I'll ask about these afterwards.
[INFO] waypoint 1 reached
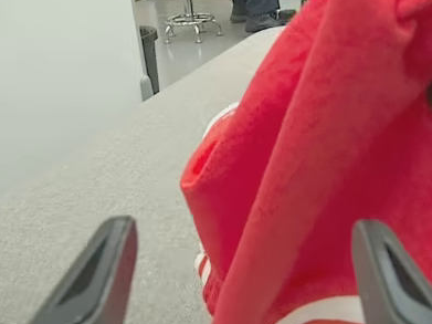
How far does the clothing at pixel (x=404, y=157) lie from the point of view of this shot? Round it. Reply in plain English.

Estimated at 15 centimetres.

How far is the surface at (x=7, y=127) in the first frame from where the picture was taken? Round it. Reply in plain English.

The depth is 105 centimetres.

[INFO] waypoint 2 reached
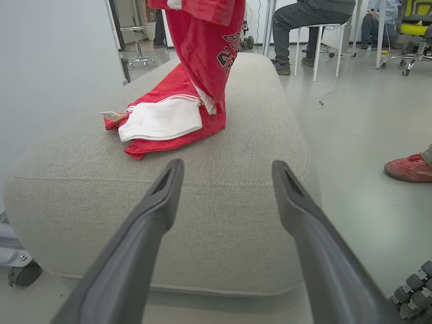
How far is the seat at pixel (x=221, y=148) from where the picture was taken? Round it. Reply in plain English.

It's roughly 35 centimetres from the lens.

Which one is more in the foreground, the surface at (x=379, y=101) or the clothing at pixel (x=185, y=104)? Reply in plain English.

The clothing at pixel (x=185, y=104) is nearer the lens.

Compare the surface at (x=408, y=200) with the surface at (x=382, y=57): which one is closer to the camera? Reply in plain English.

The surface at (x=408, y=200), it seems.

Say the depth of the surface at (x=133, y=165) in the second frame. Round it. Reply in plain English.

Looks like 34 centimetres.

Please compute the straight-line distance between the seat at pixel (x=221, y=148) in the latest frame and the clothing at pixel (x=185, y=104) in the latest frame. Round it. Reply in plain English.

That's roughly 9 centimetres.

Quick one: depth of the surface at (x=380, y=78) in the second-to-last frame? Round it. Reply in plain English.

It's roughly 13 centimetres from the lens.

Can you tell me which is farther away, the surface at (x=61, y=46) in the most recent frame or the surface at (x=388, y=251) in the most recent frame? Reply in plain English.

That would be the surface at (x=61, y=46) in the most recent frame.

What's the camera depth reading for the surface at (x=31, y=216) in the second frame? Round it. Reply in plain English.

Roughly 37 centimetres from the viewpoint.

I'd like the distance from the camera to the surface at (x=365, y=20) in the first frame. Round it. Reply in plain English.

Maybe 12 centimetres.

